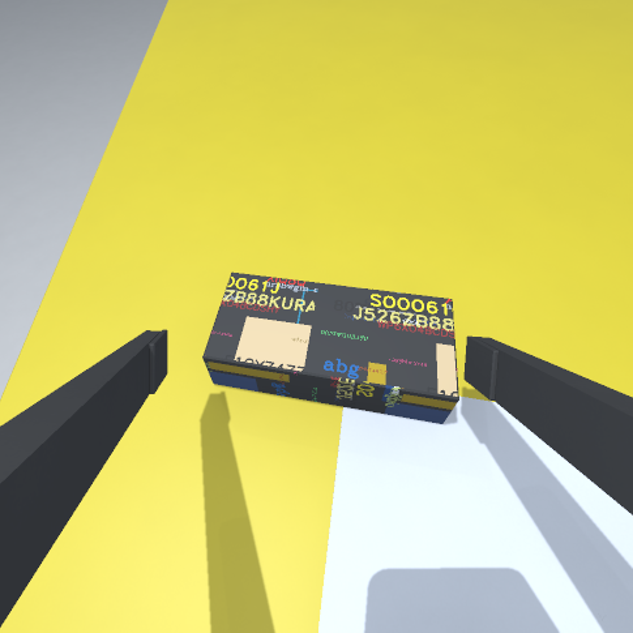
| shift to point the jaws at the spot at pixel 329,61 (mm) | 42 right, 200 up |
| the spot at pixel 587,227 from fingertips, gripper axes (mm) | 170 right, 45 up, 97 forward |
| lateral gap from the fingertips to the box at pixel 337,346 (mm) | 12 right |
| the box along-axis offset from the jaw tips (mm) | 23 |
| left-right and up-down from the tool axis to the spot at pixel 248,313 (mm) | 26 left, 7 up |
